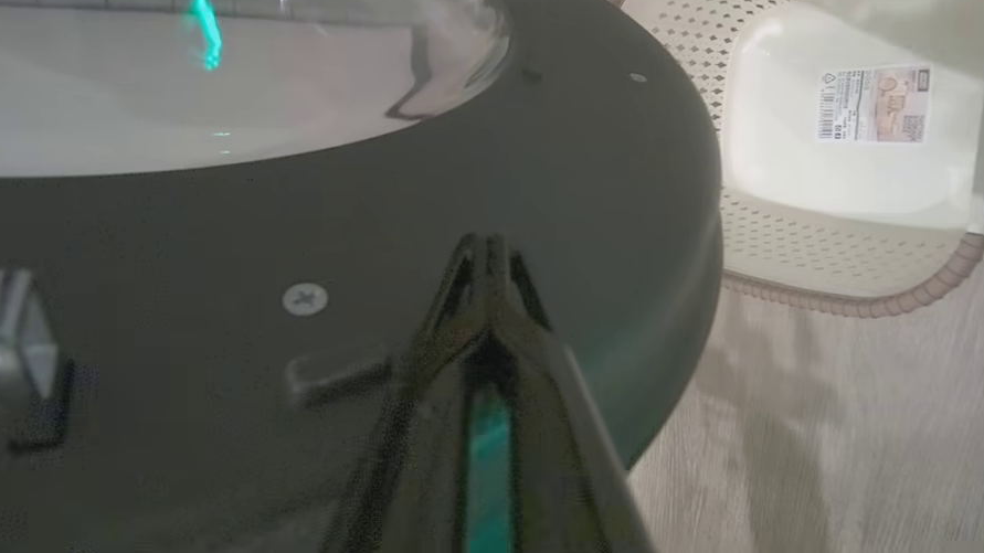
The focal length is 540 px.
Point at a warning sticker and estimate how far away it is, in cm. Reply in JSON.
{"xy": [873, 102], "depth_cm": 43.1}
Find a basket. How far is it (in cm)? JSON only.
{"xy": [854, 10], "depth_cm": 43.9}
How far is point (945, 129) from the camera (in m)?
0.386
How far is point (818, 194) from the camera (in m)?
0.475
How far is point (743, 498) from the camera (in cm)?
56.3
